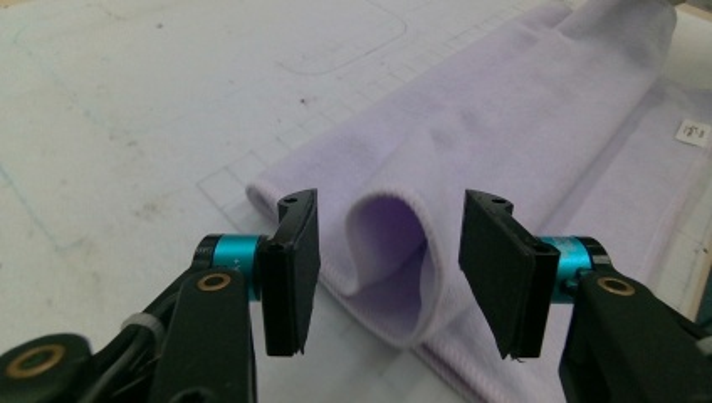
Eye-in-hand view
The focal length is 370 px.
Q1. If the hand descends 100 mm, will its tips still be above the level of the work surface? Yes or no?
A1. No

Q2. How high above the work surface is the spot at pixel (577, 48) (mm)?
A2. 26 mm

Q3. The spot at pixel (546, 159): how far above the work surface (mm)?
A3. 18 mm

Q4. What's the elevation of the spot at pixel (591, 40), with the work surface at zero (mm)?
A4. 29 mm

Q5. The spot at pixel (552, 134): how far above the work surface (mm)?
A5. 18 mm

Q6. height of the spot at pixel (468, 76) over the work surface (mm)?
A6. 16 mm

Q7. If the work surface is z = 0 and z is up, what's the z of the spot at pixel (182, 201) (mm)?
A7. 0 mm

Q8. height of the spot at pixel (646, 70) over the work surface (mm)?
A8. 23 mm

